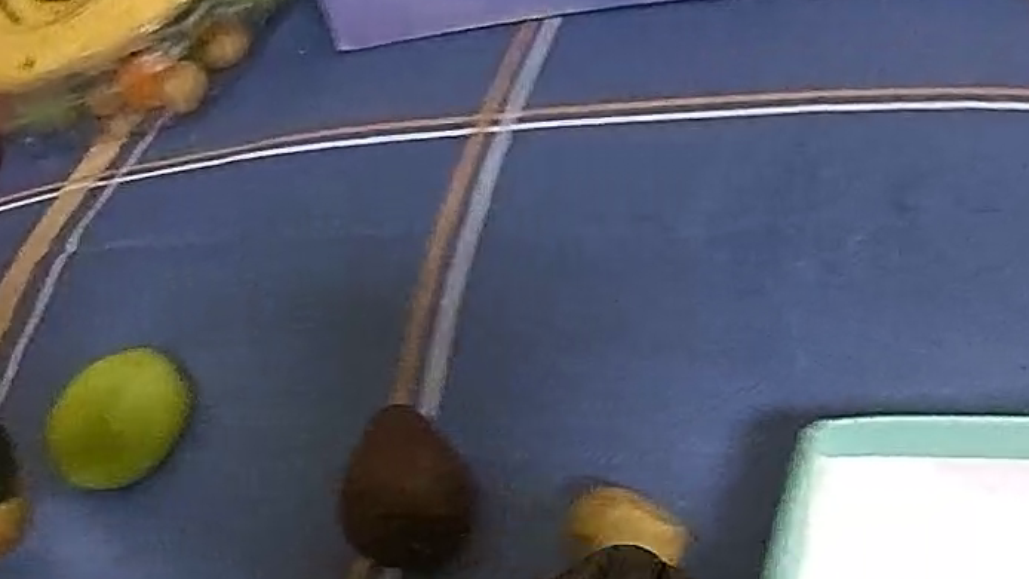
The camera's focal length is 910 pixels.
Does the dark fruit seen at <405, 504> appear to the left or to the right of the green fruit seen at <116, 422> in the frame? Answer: Right
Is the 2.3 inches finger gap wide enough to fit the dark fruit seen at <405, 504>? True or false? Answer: True
